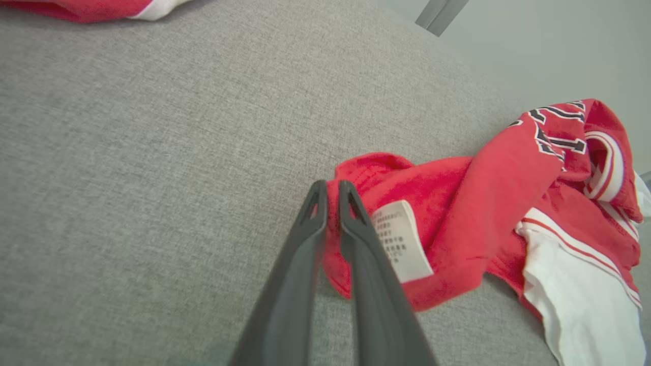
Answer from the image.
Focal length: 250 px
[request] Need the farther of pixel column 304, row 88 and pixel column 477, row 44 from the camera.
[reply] pixel column 477, row 44
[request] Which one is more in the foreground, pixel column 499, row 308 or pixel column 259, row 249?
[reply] pixel column 259, row 249
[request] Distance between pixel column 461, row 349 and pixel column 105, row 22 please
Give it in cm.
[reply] about 27.8 centimetres
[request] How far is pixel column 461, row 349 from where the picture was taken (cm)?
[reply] about 13.3 centimetres
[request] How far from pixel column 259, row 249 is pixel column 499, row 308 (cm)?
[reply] about 15.3 centimetres
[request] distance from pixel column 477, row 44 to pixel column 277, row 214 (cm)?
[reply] about 74.1 centimetres
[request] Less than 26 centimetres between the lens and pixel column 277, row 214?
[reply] yes
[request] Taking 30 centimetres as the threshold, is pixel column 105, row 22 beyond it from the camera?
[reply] no
